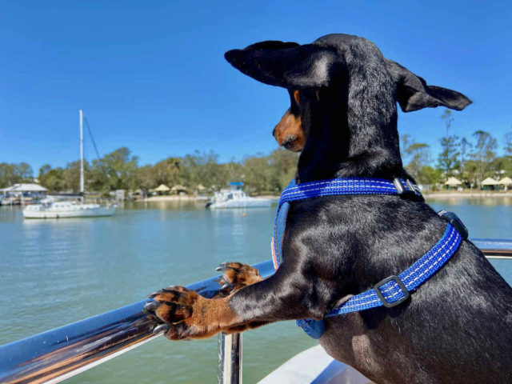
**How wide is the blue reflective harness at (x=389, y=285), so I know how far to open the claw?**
17 centimeters.

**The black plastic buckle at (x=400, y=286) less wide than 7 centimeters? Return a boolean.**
True

